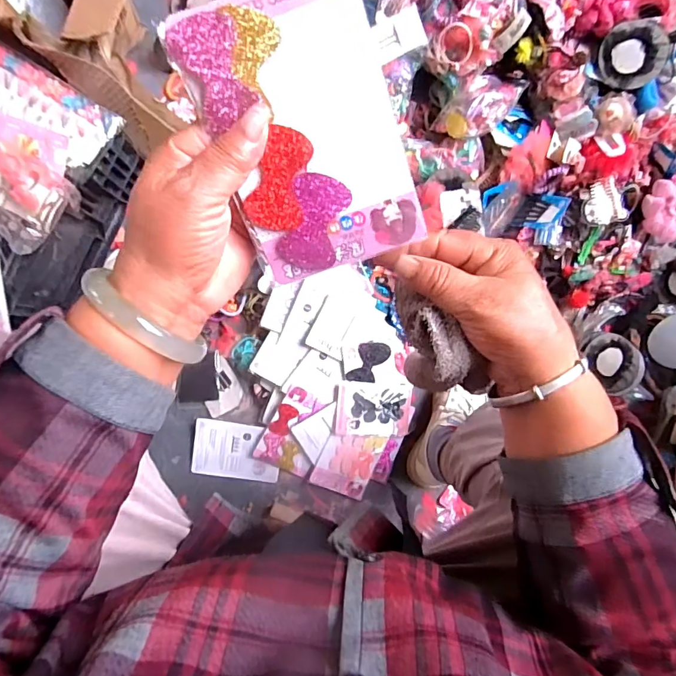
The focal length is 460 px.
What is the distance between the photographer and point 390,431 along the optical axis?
30.06 inches

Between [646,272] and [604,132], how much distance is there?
0.275 metres

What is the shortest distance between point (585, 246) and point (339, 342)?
452mm

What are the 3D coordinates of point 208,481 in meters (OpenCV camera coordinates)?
(-0.215, 0.244, 0.780)

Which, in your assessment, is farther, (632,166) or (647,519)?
(632,166)

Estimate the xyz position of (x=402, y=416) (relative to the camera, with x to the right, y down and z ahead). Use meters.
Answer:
(0.110, 0.135, 0.763)

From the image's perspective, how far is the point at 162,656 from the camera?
0.213 metres

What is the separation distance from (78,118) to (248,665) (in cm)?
61.0

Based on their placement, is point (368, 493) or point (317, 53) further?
point (368, 493)

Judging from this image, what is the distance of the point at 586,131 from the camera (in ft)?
2.276

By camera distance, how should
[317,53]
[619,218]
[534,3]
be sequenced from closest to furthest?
[317,53] < [534,3] < [619,218]

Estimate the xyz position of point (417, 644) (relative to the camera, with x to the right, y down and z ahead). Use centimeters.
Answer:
(3.9, 15.0, 21.4)

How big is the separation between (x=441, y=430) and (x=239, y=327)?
37.1 cm

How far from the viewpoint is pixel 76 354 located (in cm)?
24.3

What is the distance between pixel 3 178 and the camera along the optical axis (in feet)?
1.780

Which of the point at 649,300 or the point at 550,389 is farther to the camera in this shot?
the point at 649,300

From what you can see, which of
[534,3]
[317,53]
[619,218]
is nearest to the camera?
[317,53]

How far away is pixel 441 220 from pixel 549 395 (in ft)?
1.738

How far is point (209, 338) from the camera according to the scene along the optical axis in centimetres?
77.6

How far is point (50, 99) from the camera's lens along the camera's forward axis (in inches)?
22.73

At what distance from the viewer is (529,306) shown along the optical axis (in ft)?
0.820

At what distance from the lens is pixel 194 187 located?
0.761ft

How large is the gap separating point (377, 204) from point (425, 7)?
1.886 feet
